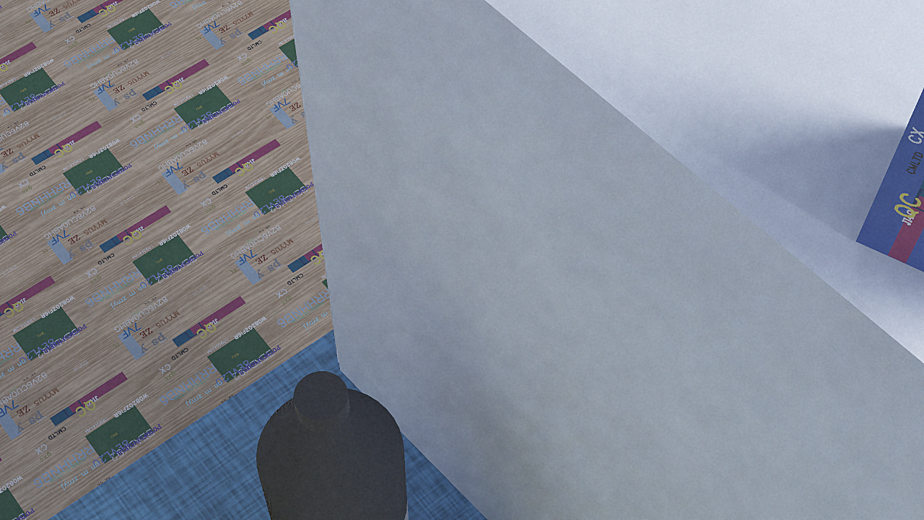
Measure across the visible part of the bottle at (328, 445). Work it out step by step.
Physical span ≈ 8.5 cm
Edge pixels: (258, 445), (403, 445)
Span in the image = 403 − 258 = 145 px
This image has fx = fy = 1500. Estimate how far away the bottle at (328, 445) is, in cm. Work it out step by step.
Depth = focal length × physical span ÷ span in the image = 1500 × 8.5 ÷ 145 = 87.9 cm
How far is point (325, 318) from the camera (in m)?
2.05
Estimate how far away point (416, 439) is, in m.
1.13
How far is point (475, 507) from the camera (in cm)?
112.2
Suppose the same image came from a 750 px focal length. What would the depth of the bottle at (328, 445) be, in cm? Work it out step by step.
Depth = focal length × physical span ÷ span in the image = 750 × 8.5 ÷ 145 = 44.0 cm
